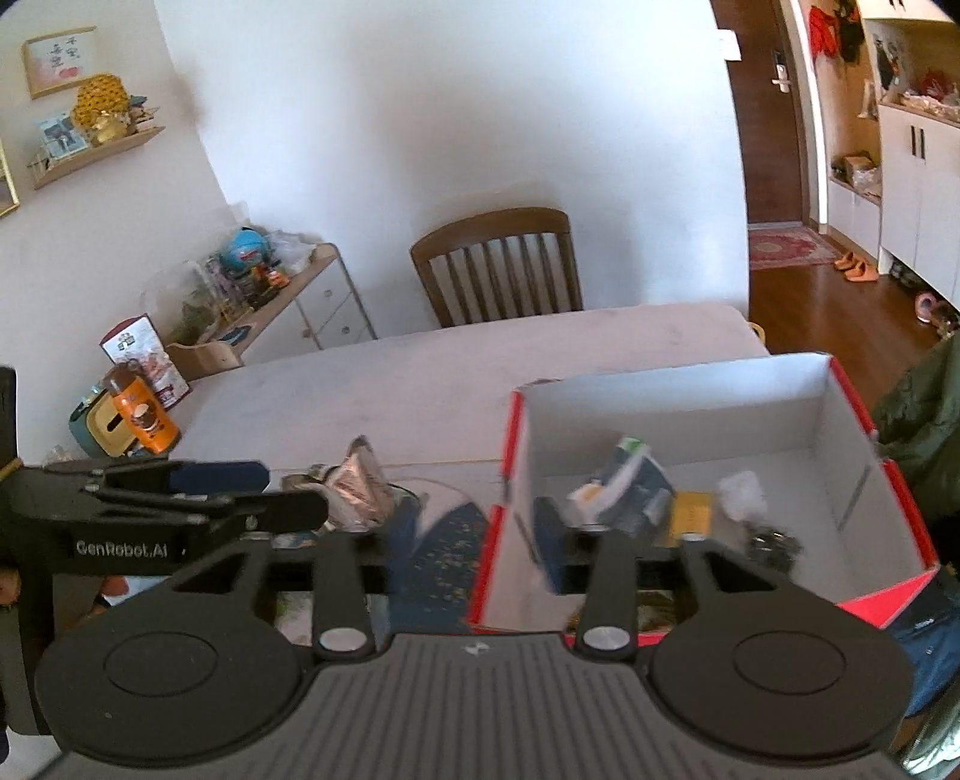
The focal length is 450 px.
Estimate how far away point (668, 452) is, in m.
0.38
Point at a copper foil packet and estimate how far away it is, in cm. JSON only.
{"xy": [360, 486], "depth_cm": 41.5}
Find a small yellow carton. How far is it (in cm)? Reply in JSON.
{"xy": [693, 516], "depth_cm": 30.6}
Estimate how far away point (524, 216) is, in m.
1.11
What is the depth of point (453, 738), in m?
0.04
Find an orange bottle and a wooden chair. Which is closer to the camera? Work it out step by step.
Orange bottle: at (144, 414), depth ≈ 66.4 cm
Wooden chair: at (498, 270), depth ≈ 126.2 cm
Depths: 66.4 < 126.2
Closer: orange bottle
